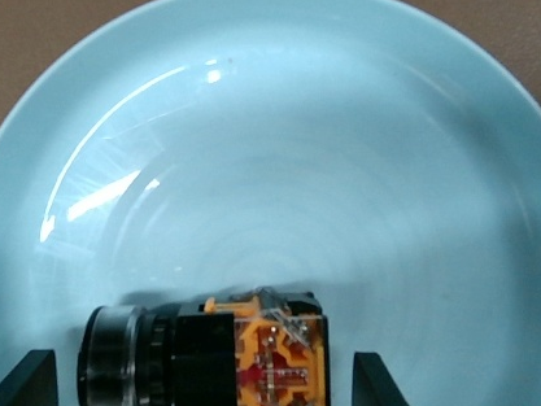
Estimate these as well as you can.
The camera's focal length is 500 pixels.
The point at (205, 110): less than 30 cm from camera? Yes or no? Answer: Yes
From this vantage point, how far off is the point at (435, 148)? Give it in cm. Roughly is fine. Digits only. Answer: 15
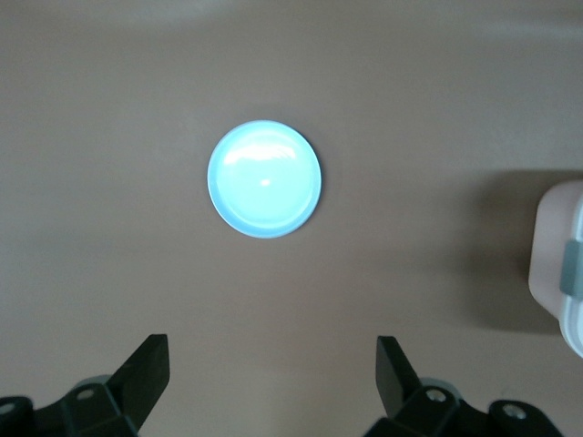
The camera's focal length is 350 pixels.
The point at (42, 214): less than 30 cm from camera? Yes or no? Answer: No
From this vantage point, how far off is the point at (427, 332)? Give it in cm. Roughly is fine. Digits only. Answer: 58
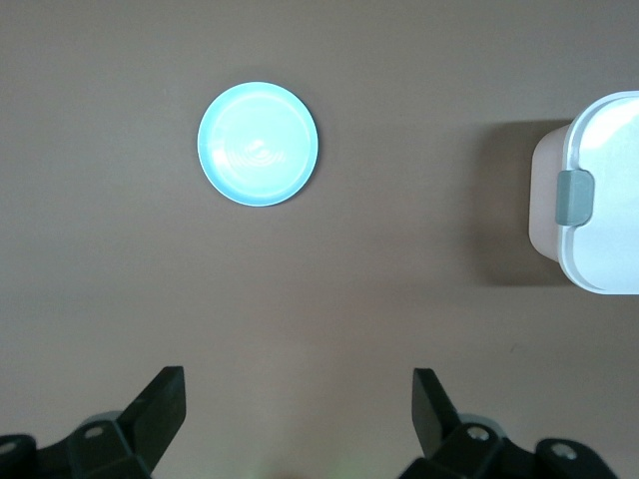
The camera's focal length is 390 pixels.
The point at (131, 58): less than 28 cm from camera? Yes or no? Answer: No
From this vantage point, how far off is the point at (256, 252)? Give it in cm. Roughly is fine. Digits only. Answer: 63
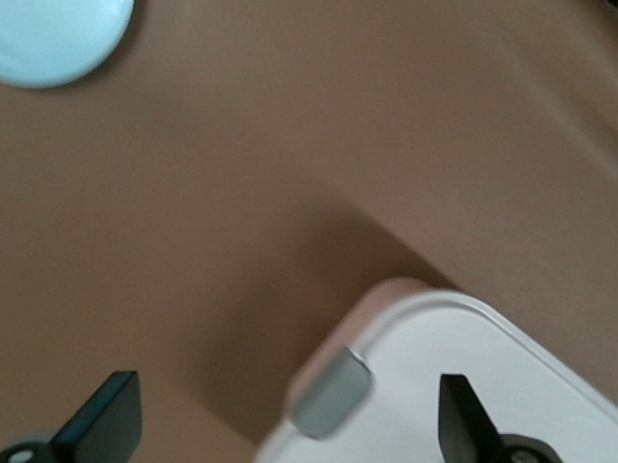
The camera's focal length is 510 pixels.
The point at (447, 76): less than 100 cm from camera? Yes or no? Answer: Yes
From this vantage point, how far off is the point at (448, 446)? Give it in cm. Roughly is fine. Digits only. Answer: 14
